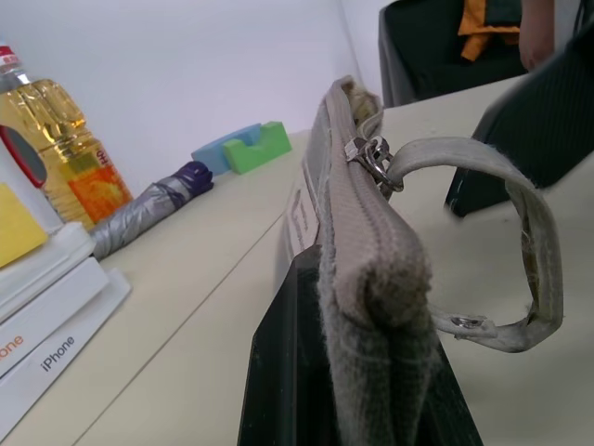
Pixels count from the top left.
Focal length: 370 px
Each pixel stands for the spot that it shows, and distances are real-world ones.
How long would a straight line from the point at x=83, y=190 to the point at x=173, y=183 be? Reply in plain English.
Answer:
Roughly 11.5 cm in a straight line.
Need the closer of the point at x=541, y=245 and the point at x=43, y=320 to the camera. Reply in plain English.
Answer:
The point at x=541, y=245 is closer.
Estimate depth: the point at x=394, y=215. Reply in plain English.
Answer:
6.3 cm, roughly.
whats closer to the camera the point at x=173, y=183 or the point at x=522, y=342
Reply in plain English.
Answer:
The nearer one is the point at x=522, y=342.
Along the viewing direction, how far away is the point at x=200, y=206? Reply in plain English.
Answer:
That's 50.9 cm.
depth from camera for the point at x=83, y=190
Reply in plain English.
Answer:
It's 49.2 cm away.
Now find how far the point at x=43, y=320 is from the point at x=394, y=215. Reply in plain English.
Answer:
Roughly 29.0 cm in a straight line.
